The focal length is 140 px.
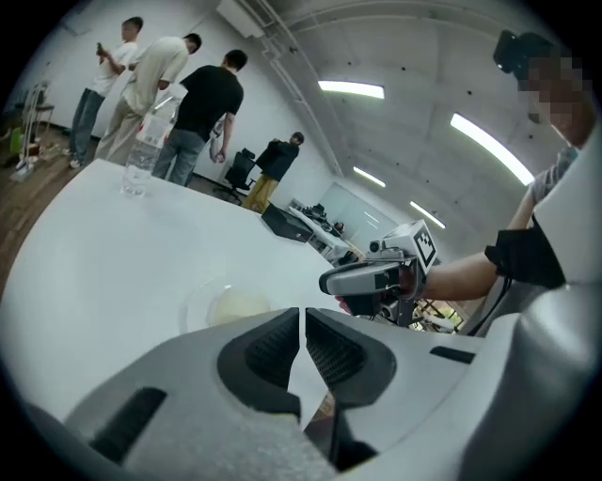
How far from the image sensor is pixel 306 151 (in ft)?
13.99

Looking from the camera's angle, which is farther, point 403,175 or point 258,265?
point 403,175

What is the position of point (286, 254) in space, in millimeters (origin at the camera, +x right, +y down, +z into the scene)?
(-50, 44, 451)

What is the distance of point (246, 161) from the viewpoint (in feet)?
9.84

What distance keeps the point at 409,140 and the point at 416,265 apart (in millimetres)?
4593

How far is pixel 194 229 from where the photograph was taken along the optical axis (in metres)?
0.25

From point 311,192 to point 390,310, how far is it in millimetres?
6118

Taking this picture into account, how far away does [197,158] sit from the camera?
998 mm

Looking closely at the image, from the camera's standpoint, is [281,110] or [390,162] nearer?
[281,110]

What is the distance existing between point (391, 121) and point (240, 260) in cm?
450.6

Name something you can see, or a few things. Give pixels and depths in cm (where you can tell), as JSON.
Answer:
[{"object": "plate", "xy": [226, 305], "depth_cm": 17.2}, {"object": "plastic bottle", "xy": [141, 150]}]

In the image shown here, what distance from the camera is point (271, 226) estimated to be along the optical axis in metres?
0.54

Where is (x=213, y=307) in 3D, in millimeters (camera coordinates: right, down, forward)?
(-115, 87, 156)

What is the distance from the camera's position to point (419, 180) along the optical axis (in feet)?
12.51

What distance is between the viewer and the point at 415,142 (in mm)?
2669

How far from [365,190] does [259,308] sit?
608.7cm

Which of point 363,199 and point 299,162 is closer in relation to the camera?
point 299,162

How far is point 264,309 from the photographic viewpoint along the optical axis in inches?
8.35
